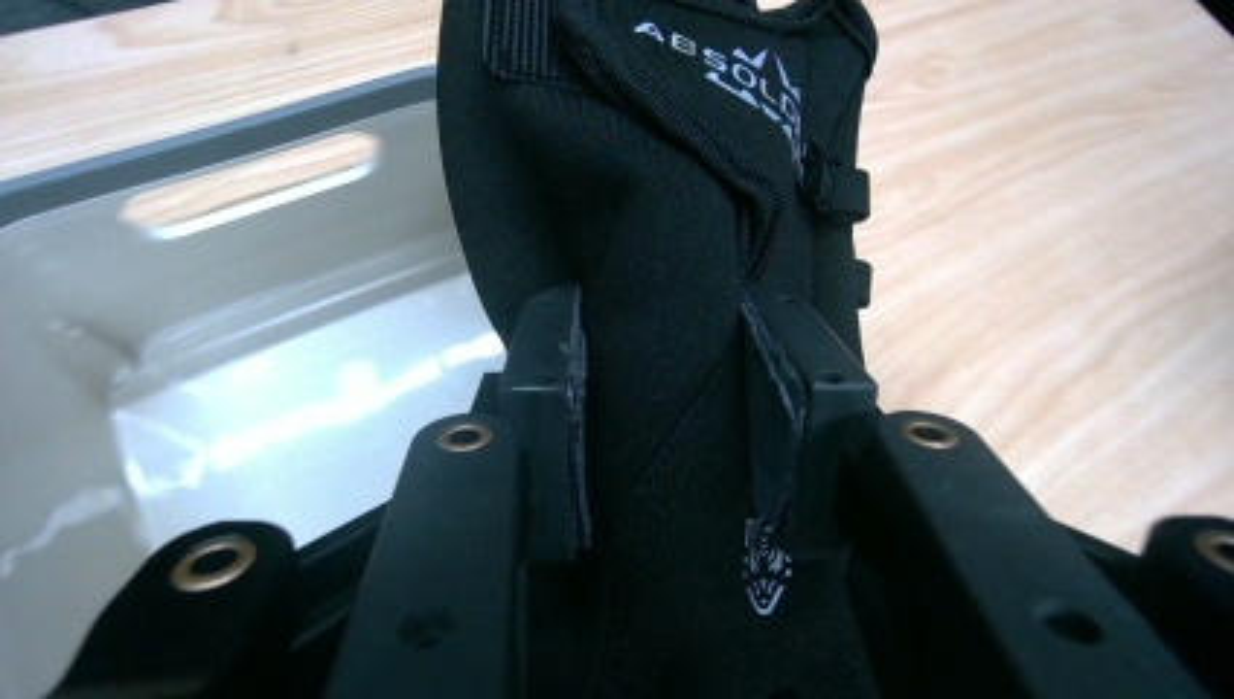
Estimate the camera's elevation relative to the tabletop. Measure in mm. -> 260 mm
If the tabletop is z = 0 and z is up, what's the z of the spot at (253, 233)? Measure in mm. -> 33 mm
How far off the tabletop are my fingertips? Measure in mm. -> 164 mm
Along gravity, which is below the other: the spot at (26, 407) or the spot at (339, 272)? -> the spot at (339, 272)
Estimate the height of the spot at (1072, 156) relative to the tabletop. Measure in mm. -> 0 mm
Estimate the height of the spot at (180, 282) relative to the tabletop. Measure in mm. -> 21 mm
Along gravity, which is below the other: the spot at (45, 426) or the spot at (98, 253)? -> the spot at (45, 426)
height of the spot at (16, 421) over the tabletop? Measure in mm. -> 27 mm
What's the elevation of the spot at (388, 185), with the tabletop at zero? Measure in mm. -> 38 mm
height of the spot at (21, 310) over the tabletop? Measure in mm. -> 47 mm
